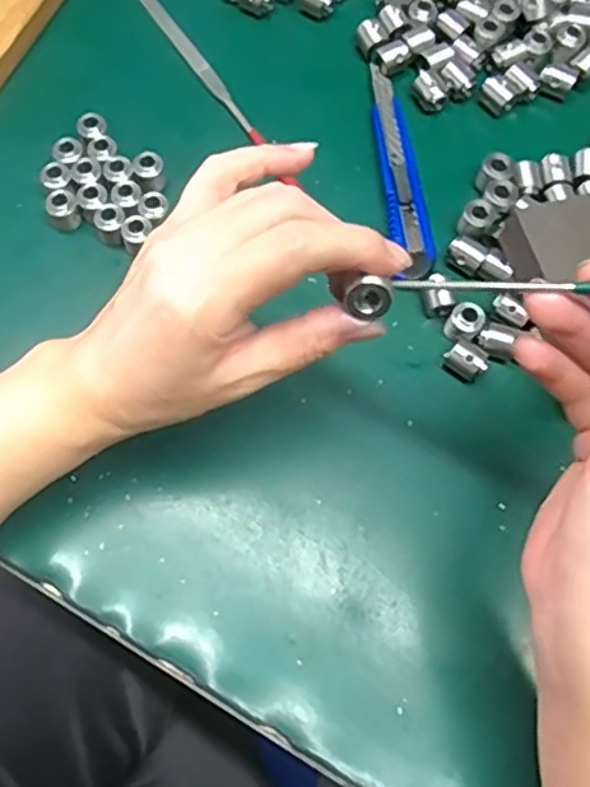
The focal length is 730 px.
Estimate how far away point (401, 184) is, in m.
0.377
